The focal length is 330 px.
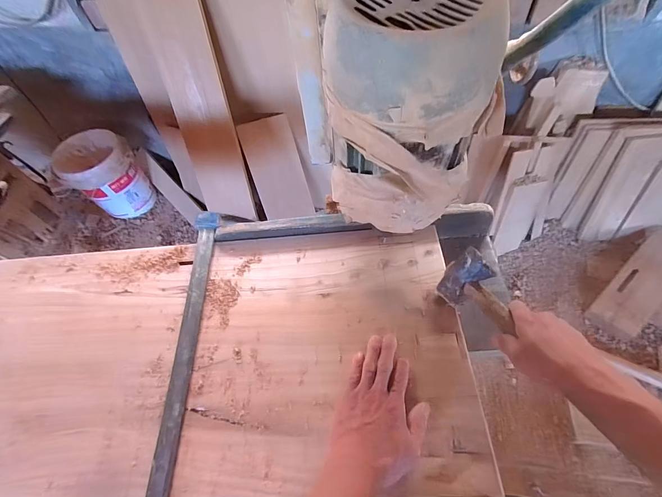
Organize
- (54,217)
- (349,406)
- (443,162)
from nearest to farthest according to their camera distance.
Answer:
(443,162) → (349,406) → (54,217)

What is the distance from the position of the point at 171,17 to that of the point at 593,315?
1.856 meters

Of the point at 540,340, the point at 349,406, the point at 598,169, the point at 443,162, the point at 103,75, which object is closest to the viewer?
the point at 443,162

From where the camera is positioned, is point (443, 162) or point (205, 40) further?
point (205, 40)

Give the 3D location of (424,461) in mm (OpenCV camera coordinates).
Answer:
(118, 269, 411)

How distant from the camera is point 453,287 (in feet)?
1.599

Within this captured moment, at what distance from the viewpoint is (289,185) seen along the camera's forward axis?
4.650 ft

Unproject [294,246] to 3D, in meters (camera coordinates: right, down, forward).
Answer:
(-0.067, -0.004, 0.599)

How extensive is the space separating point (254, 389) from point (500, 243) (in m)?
1.253

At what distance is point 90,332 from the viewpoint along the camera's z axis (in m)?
0.565

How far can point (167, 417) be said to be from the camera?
457mm

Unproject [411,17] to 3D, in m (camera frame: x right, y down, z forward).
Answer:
(0.060, -0.173, 0.244)

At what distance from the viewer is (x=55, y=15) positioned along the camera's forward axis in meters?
1.254

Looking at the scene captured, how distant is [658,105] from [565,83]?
40.1 cm

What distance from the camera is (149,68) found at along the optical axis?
51.46 inches

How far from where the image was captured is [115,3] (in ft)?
3.747

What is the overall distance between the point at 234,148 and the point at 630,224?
1677 mm

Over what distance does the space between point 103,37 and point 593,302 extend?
87.68 inches

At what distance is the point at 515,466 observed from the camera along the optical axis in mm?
1143

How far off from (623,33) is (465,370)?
4.159ft

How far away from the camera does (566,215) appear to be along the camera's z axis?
4.735 ft

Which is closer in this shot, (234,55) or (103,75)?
(234,55)

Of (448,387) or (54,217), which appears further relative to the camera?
(54,217)
